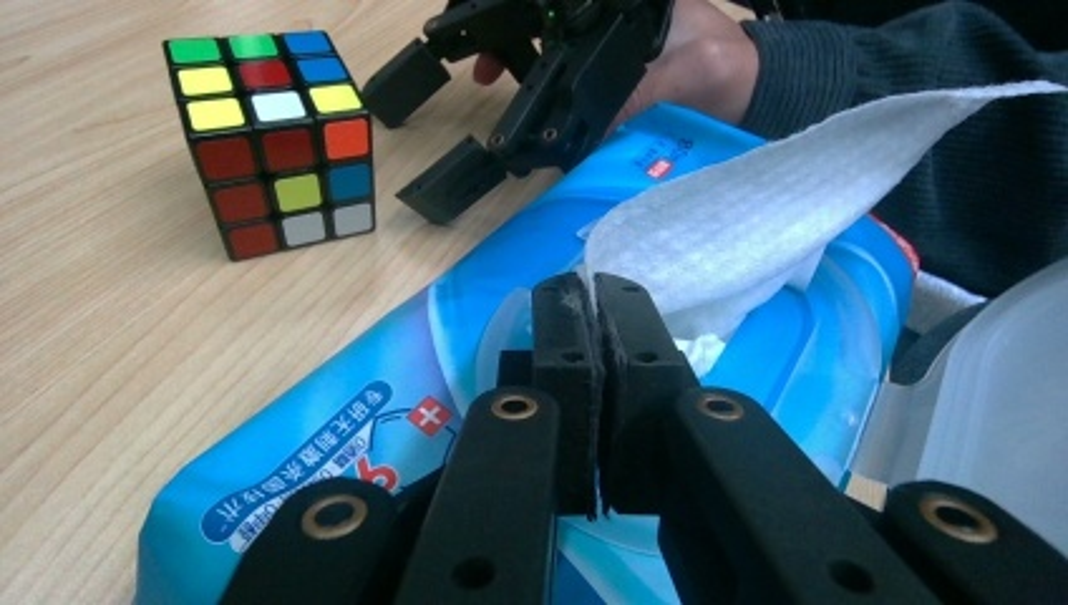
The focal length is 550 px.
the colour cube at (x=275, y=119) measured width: 5.5cm
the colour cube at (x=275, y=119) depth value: 17.2cm
